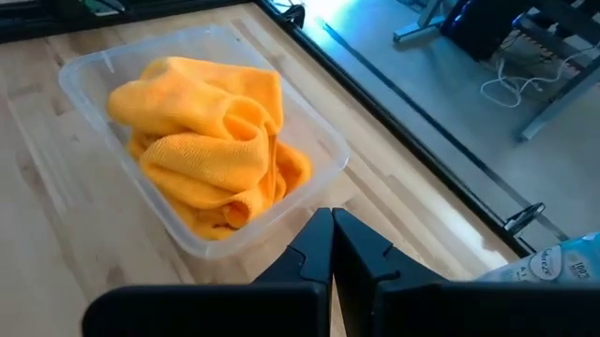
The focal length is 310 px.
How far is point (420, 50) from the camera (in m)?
2.530
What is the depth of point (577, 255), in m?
0.290
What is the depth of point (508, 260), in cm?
46.8
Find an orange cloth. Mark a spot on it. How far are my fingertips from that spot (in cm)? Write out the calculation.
Where the fingertips would meet: at (335, 220), depth ≈ 10.9 cm
Orange cloth: at (199, 108), depth ≈ 25.5 cm
Forward = object depth − fingertip depth = 25.5 − 10.9 = 14.6 cm
Right of the fingertips ≈ -10.0 cm
Down from the fingertips ≈ -6.9 cm
Total distance = √(forward² + right² + down²) = √(14.6² + (-10.0)² + (-6.9)²) = 19.0 cm
